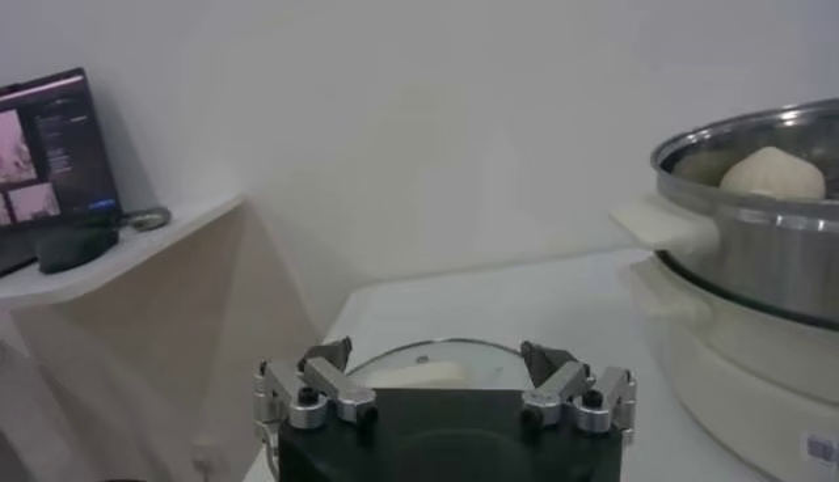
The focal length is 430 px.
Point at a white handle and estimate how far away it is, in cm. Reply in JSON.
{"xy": [669, 228], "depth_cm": 28.3}
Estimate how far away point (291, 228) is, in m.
0.77
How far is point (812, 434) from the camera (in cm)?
26.5
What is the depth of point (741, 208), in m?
0.25
